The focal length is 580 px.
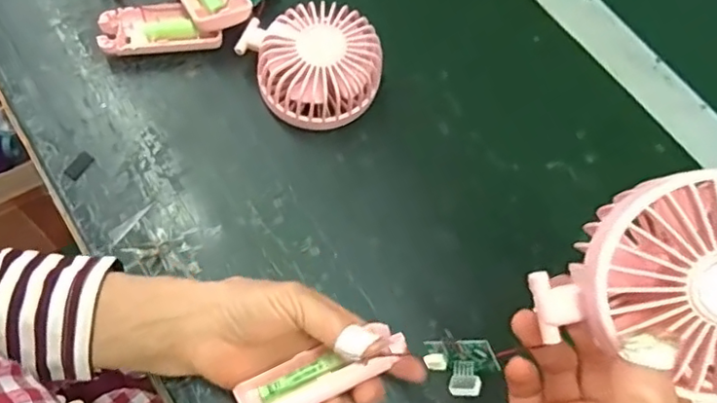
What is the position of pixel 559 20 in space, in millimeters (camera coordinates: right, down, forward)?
(152, -141, 505)

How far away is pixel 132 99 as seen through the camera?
42.6 cm

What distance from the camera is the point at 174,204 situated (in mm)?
401

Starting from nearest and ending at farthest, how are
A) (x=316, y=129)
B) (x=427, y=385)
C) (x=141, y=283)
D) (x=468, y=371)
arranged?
1. (x=468, y=371)
2. (x=141, y=283)
3. (x=427, y=385)
4. (x=316, y=129)

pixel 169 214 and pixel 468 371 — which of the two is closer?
pixel 468 371

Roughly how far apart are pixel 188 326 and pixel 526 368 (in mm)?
175

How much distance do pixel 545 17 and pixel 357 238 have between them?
0.237 metres

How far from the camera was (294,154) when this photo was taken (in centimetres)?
42.8

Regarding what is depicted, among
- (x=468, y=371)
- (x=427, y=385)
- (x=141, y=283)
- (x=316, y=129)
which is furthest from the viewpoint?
(x=316, y=129)

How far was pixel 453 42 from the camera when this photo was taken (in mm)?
481

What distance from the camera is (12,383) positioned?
24.9 centimetres

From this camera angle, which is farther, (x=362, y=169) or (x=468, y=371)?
(x=362, y=169)

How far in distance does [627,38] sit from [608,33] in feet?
0.049

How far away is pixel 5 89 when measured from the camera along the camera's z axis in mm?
412

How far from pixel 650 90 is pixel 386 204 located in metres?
0.214

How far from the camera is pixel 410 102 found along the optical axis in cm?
45.6

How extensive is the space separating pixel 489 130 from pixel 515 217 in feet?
0.232

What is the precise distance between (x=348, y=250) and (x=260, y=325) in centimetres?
11.1

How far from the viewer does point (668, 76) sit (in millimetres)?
494

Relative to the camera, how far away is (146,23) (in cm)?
43.8

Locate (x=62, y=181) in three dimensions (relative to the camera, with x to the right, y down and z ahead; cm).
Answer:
(-21.5, -1.5, 39.4)

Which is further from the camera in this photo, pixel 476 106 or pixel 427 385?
pixel 476 106

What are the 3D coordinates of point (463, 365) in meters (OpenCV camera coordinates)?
(0.048, 0.079, 0.291)
